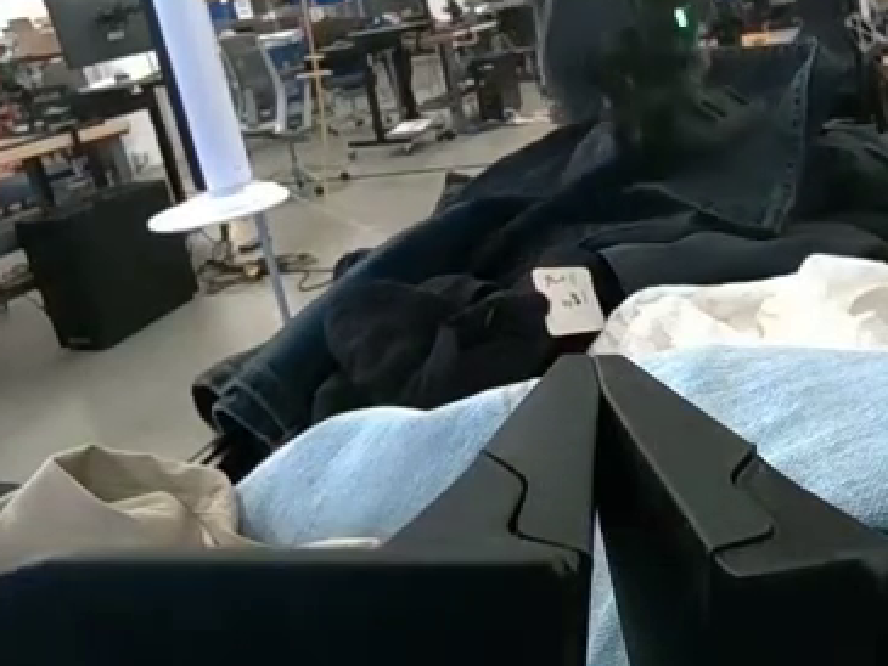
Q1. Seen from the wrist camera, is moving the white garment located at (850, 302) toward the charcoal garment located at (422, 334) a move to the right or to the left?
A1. left

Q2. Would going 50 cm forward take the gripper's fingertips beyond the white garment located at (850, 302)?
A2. Yep

